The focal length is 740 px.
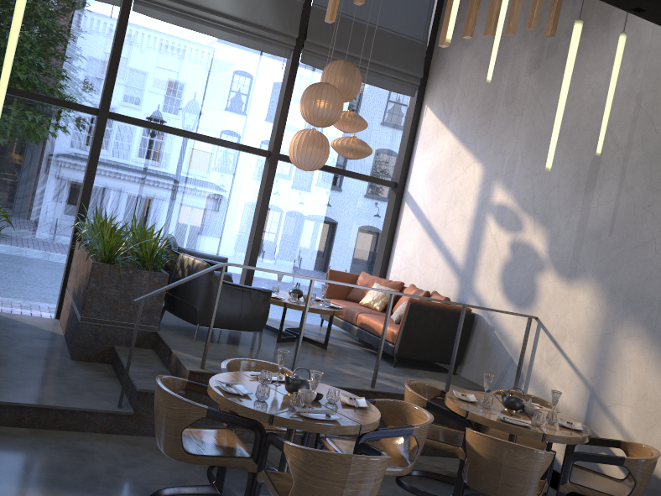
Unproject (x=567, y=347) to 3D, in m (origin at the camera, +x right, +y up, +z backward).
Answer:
(2.13, -0.89, -6.67)

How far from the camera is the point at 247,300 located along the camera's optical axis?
7.01m

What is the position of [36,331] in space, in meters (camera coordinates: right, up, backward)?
(-2.95, -0.84, -7.57)

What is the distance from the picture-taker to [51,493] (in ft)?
14.4

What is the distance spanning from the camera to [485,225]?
8.13m

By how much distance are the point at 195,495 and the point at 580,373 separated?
3503mm

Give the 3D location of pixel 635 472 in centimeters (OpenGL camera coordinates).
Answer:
(208, -153, -507)

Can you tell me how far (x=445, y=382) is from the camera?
748 cm

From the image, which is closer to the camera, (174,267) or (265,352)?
(265,352)

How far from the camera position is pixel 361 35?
9444 mm

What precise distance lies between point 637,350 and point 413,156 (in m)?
4.62

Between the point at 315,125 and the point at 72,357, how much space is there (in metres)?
3.33

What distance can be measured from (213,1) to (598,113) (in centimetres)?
457

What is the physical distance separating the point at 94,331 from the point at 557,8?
539cm

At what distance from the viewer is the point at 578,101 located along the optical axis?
7.09 meters

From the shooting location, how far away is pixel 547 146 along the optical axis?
7396 millimetres

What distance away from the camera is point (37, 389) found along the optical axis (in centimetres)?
568

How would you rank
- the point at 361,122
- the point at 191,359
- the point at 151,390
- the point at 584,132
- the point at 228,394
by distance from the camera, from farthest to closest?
the point at 361,122
the point at 584,132
the point at 191,359
the point at 151,390
the point at 228,394

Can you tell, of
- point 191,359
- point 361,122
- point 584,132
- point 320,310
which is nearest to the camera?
point 191,359

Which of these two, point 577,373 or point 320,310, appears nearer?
point 577,373

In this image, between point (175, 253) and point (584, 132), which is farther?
point (175, 253)

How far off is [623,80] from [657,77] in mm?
384

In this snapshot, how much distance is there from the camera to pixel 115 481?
4.75 meters
